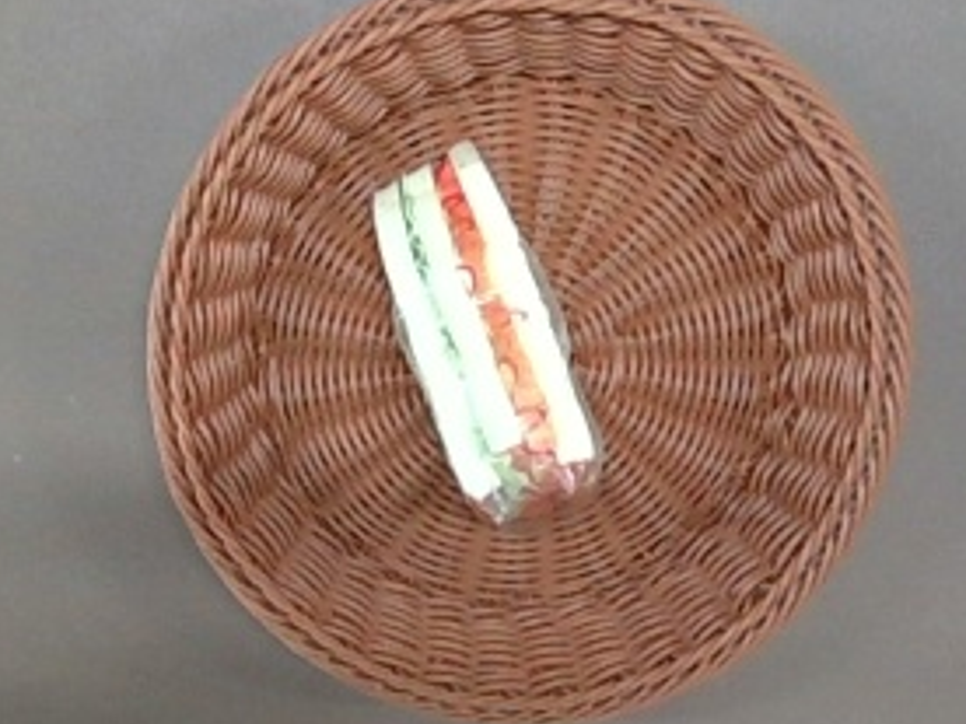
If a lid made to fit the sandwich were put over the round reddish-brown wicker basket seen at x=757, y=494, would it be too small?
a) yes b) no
a) yes

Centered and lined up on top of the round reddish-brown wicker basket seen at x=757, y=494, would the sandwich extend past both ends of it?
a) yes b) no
b) no

